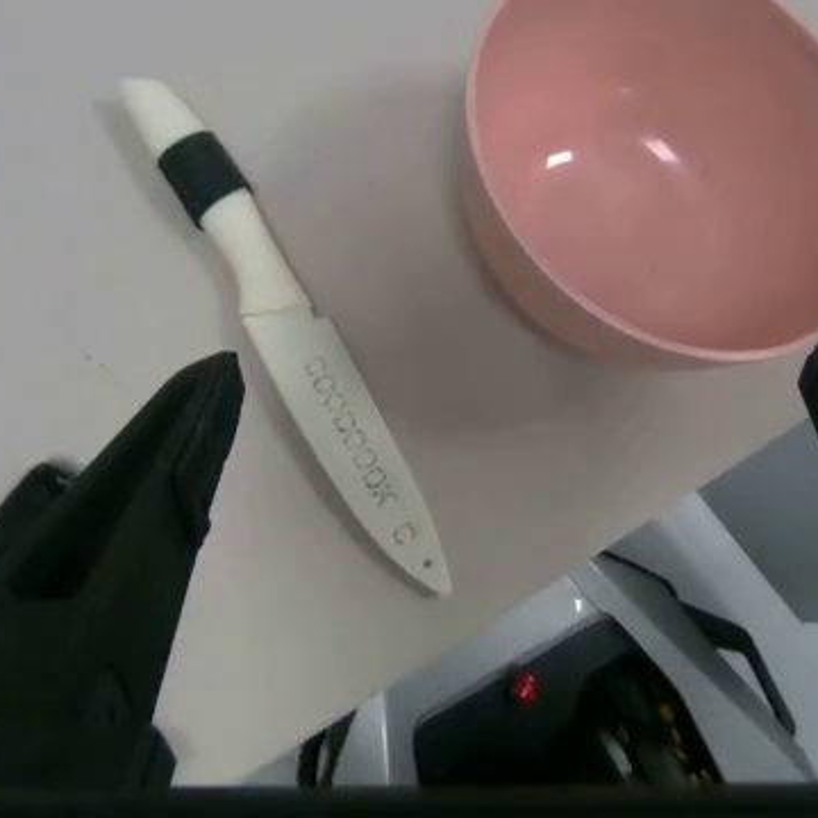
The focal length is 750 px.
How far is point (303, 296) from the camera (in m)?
0.27
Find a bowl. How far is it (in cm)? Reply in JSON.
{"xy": [673, 169], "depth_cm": 30.7}
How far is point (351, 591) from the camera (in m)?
0.25
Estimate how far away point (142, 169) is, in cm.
27.5
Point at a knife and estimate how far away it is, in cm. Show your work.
Pixel: (296, 341)
Edge pixels: (158, 83), (427, 586)
Size in pixels = sqrt((427 - 158)**2 + (586 - 83)**2) = 570 px
True size ~ 20.7 cm
Depth = focal length * true size / size in pixels = 750 * 20.7 / 570 = 27.2 cm
